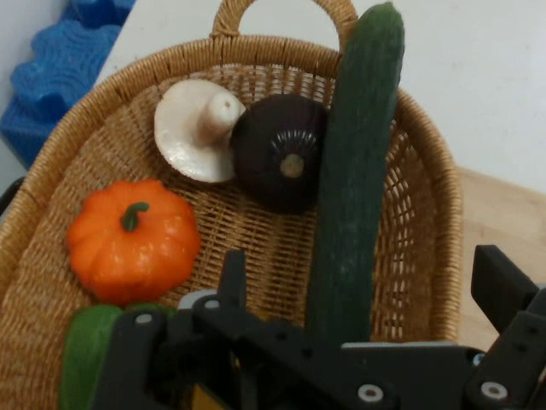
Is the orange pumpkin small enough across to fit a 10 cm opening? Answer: Yes.
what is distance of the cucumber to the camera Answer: 29.4 cm.
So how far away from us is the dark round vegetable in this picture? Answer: 32.8 cm.
